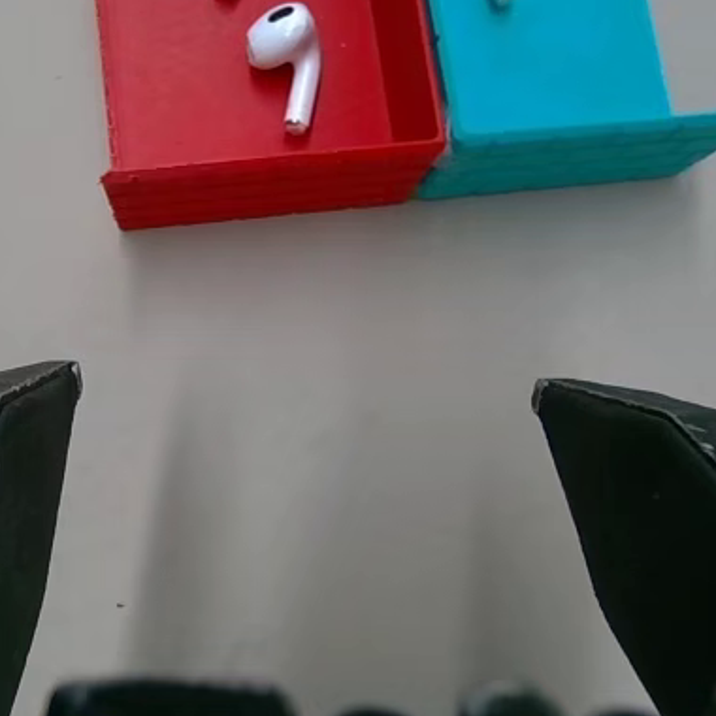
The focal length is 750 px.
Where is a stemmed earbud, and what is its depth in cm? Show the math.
Position in the image: (281, 38)
Opposite edges: (276, 7), (297, 134)
Size in pixels = sqrt((297 - 276)^2 + (134 - 7)^2) = 129 px
Physical size ≈ 3.1 cm
Depth = focal length * physical size / size in pixels = 750 * 3.1 / 129 = 18.0 cm
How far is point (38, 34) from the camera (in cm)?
18.4
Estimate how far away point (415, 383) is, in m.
0.171
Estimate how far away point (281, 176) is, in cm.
15.8
